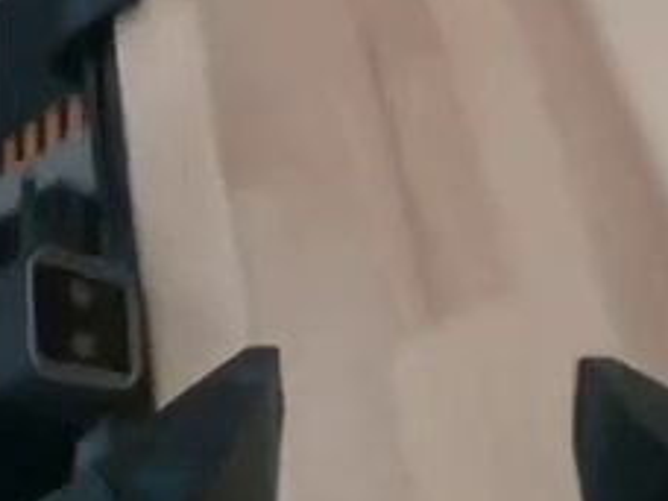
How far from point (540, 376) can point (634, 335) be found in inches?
1.07

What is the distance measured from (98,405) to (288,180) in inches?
3.88

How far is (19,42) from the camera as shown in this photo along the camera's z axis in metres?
1.96

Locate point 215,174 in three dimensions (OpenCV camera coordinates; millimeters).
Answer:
(-43, -28, 344)

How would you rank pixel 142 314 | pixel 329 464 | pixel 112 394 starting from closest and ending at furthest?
pixel 329 464
pixel 112 394
pixel 142 314

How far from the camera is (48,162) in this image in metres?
1.78

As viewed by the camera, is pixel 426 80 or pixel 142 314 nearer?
pixel 426 80

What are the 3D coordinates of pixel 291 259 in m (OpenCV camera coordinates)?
(-0.014, 0.003, 0.312)

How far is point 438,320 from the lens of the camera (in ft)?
0.90

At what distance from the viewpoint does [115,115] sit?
387 mm

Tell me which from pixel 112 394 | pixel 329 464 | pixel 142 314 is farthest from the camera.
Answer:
pixel 142 314

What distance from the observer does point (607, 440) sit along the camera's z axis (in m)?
0.10

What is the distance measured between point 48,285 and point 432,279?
12.6cm

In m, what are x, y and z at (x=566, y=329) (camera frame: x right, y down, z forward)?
(0.062, 0.021, 0.251)

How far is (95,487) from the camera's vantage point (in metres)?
0.07

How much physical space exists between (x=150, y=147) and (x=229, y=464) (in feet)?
1.00

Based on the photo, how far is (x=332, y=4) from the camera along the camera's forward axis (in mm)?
332

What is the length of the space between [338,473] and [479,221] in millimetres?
84

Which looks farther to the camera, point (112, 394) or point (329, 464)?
point (112, 394)

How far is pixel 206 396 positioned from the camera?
90 mm

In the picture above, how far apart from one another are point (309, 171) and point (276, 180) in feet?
0.05

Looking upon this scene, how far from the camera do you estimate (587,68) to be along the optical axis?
268mm
